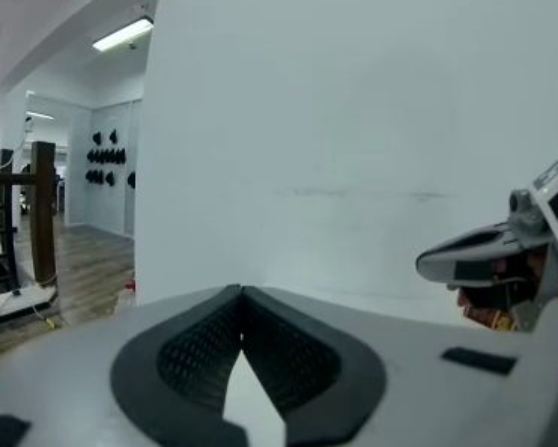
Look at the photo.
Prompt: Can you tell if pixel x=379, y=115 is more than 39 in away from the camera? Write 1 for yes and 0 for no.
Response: 0

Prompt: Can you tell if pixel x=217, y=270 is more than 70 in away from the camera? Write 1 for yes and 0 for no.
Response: 0

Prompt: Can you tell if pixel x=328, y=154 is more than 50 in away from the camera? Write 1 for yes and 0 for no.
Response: 0

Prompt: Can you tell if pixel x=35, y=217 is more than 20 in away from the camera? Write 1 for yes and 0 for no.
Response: 1

